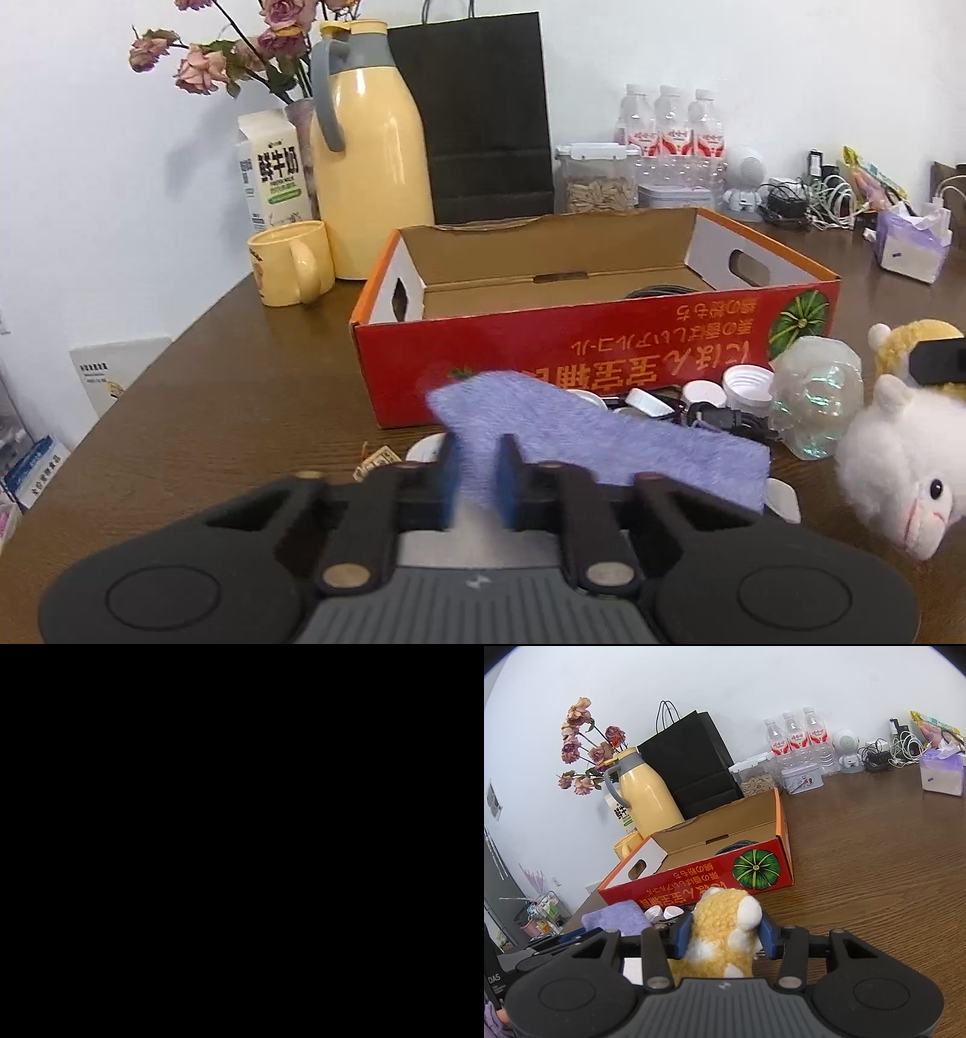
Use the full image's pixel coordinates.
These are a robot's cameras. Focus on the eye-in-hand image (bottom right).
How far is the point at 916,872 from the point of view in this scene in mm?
190

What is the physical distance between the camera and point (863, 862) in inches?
9.83

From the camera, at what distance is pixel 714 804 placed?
2.232 feet

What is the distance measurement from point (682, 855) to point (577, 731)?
588 mm

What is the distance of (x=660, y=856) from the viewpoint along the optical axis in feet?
1.787

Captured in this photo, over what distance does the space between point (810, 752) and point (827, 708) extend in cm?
17.6

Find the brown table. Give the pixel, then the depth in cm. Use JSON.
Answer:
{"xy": [875, 872], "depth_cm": 22.6}

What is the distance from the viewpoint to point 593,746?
76.3 cm

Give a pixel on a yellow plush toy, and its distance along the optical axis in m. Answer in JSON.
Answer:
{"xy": [722, 935], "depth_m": 0.113}

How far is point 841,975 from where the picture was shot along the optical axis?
55 mm

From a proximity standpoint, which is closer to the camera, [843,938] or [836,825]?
[843,938]

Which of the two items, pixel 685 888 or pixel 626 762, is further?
pixel 626 762

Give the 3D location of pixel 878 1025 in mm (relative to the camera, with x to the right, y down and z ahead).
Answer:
(36, 38, 33)

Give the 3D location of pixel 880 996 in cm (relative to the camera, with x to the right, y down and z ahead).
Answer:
(4.2, 3.6, 4.2)

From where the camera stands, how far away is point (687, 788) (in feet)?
2.221

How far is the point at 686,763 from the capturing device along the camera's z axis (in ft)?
2.074

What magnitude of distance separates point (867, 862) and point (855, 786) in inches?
12.87

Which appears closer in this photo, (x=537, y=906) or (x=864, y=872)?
(x=864, y=872)

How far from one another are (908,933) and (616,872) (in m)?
0.474
